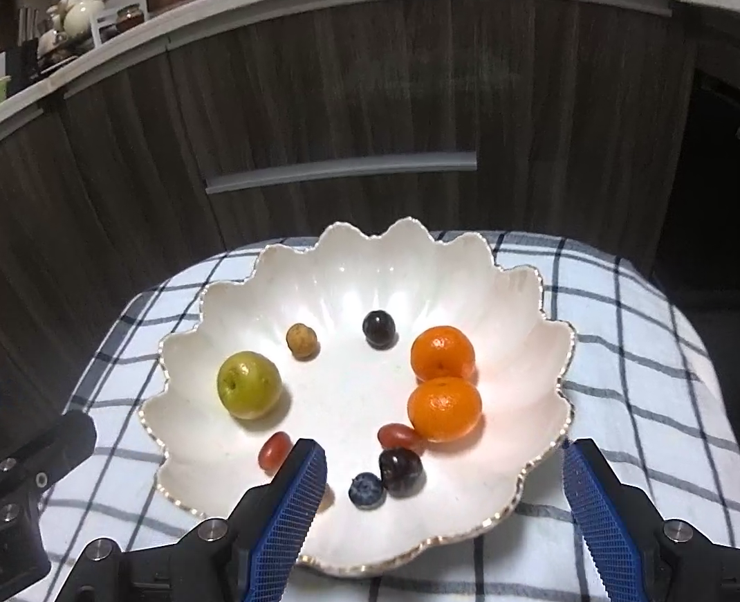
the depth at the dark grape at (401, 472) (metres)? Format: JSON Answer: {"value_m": 0.235}
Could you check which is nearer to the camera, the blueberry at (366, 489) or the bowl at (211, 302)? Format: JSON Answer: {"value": "blueberry"}
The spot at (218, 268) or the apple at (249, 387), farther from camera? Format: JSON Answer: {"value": "spot at (218, 268)"}
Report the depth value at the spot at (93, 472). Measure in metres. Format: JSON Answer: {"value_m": 0.289}
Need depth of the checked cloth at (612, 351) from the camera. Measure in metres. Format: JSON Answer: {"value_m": 0.297}
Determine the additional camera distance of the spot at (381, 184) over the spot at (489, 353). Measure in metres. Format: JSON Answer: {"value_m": 0.535}
